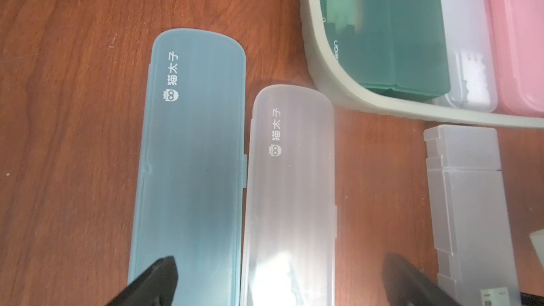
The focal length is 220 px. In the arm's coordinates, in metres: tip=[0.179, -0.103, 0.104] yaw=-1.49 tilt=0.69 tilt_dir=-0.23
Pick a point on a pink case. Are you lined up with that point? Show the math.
Pink case: pixel (535, 82)
Where the gripper would land, going straight down: (254, 223)
Gap right in the picture ≈ 0.315 m
Gap up in the picture ≈ 0.135 m
Picture right, in the arm's axes = (cos(yaw), sin(yaw)) = (cos(-1.49), sin(-1.49)) = (0.081, -0.997)
Picture up, in the arm's axes = (-sin(yaw), cos(yaw)) = (0.997, 0.081)
Move = gap right × picture right + gap up × picture up = 0.315 × (0.081, -0.997) + 0.135 × (0.997, 0.081) = (0.160, -0.303) m
New position = tip + move = (0.179, -0.103) + (0.160, -0.303) = (0.339, -0.406) m
Distance to move = √(0.160² + (-0.303)²) = 0.343 m
Lined up (within 0.02 m)? 0.343 ≥ 0.02, so no
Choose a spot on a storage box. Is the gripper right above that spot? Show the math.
Storage box: pixel (318, 57)
Where the gripper would land, going straight down: (254, 223)
Gap right in the picture ≈ 0.038 m
Gap up in the picture ≈ 0.115 m
Picture right, in the arm's axes = (cos(yaw), sin(yaw)) = (cos(-1.49), sin(-1.49)) = (0.081, -0.997)
Picture up, in the arm's axes = (-sin(yaw), cos(yaw)) = (0.997, 0.081)
Move = gap right × picture right + gap up × picture up = 0.038 × (0.081, -0.997) + 0.115 × (0.997, 0.081) = (0.118, -0.029) m
New position = tip + move = (0.179, -0.103) + (0.118, -0.029) = (0.297, -0.132) m
Distance to move = √(0.118² + (-0.029)²) = 0.122 m
Lined up (within 0.02 m)? 0.122 ≥ 0.02, so no
